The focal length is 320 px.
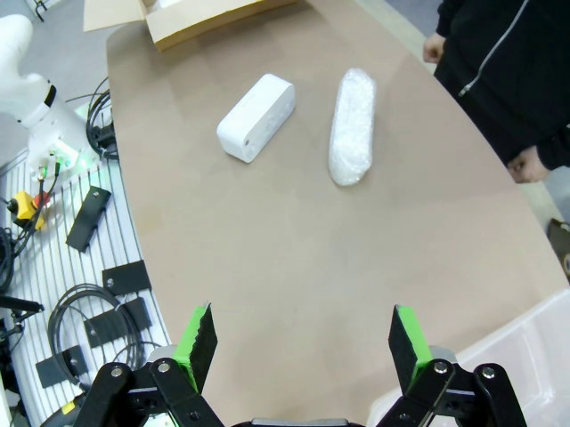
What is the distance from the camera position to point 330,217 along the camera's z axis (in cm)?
45.3

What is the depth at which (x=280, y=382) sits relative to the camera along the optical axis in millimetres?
380

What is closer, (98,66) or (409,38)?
(409,38)

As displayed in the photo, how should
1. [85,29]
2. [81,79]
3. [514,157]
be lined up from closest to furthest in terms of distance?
[85,29]
[514,157]
[81,79]

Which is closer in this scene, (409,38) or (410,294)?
(410,294)

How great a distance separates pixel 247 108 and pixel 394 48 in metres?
0.36

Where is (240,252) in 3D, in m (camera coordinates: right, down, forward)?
(-0.062, 0.045, 0.445)

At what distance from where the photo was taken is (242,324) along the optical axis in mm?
410

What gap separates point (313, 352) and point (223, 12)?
56.7 centimetres

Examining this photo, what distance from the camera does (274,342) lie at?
1.309 ft

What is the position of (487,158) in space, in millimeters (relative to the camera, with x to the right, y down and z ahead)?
(346, -105, 470)

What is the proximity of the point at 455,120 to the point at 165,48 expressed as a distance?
2.013 feet

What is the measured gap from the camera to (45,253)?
621mm

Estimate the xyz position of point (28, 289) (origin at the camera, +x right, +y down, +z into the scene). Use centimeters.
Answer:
(-62.3, 16.9, 59.3)

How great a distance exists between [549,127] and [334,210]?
19.16 inches

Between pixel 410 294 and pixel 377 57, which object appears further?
pixel 377 57

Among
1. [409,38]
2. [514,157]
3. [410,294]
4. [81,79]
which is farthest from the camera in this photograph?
[81,79]

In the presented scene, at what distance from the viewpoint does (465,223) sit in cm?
43.5

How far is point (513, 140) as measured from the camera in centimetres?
55.8

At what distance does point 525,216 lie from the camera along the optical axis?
1.412 feet

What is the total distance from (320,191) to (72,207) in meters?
0.59

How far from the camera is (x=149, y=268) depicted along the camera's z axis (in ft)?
1.46

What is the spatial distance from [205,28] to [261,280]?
1.803 ft
